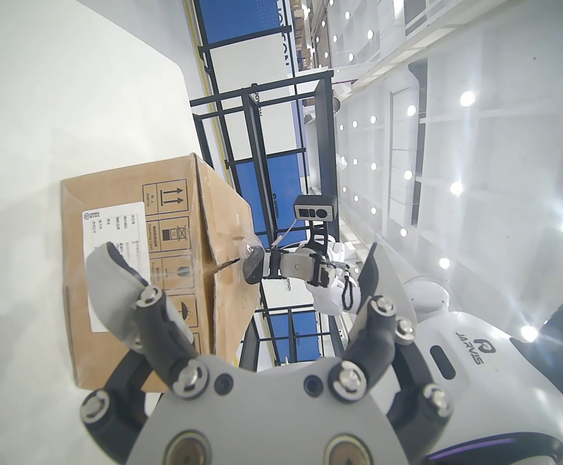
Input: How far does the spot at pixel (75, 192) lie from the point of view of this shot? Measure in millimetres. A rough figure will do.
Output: About 215 mm
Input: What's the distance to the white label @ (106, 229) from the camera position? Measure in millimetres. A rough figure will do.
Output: About 211 mm
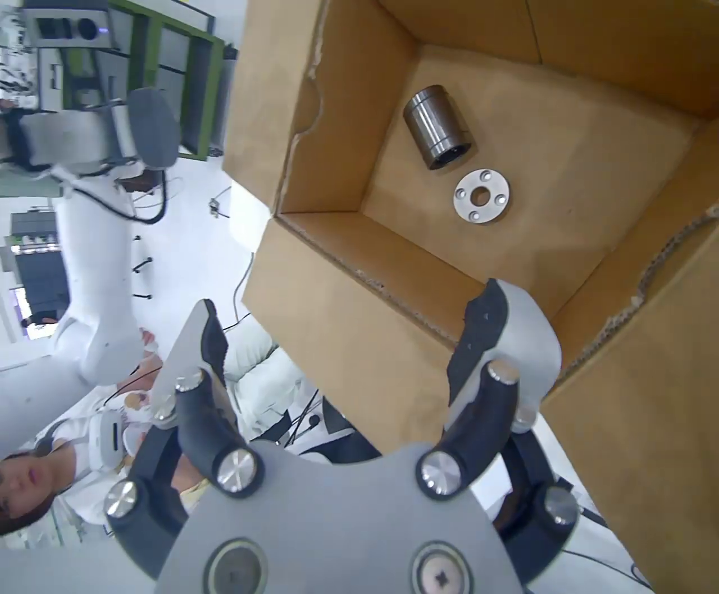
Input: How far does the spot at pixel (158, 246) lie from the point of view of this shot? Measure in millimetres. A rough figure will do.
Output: About 2696 mm
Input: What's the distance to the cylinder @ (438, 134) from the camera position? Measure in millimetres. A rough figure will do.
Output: About 272 mm
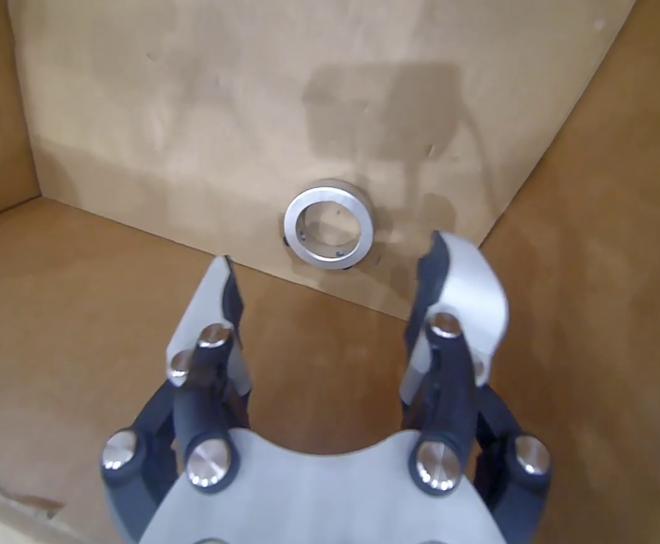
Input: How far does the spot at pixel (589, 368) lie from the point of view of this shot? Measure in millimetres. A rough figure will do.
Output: About 82 mm
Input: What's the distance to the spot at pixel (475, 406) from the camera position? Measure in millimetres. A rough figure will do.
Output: About 67 mm
